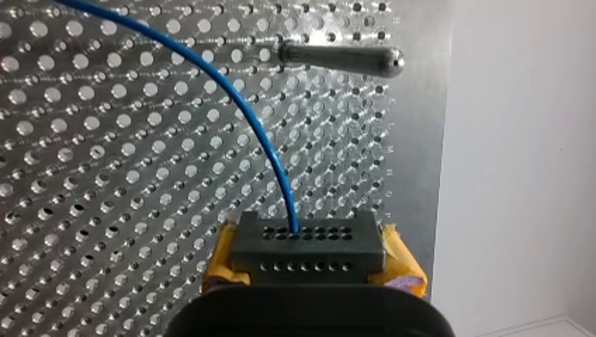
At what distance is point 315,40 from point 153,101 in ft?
0.404

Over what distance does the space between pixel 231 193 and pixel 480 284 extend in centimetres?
123.3

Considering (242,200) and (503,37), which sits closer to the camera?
(242,200)

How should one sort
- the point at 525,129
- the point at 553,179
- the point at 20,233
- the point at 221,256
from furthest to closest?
1. the point at 553,179
2. the point at 525,129
3. the point at 20,233
4. the point at 221,256

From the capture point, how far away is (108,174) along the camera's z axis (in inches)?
11.73

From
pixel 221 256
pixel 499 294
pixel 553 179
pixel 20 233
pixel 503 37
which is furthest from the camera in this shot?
pixel 499 294

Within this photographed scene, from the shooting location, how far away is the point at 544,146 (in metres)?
1.246

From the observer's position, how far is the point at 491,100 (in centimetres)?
114.3

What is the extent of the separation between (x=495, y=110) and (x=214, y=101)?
1.050m

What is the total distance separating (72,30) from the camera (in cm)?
26.6

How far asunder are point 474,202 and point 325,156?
1.030 metres

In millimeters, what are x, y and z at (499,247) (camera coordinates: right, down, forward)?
(620, 209, 1318)

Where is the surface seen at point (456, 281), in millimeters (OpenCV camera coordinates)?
(483, 313, 1312)

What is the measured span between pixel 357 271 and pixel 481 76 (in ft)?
3.725

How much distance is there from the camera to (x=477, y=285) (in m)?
1.340

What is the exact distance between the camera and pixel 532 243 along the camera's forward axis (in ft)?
4.426

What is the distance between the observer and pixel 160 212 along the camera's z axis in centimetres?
31.6

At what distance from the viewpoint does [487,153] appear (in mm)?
1197

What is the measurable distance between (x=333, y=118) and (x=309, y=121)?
2.0 centimetres

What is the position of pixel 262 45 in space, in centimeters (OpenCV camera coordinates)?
(-2.7, -9.6, 30.0)

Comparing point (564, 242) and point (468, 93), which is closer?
point (468, 93)

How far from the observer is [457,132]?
1.150m
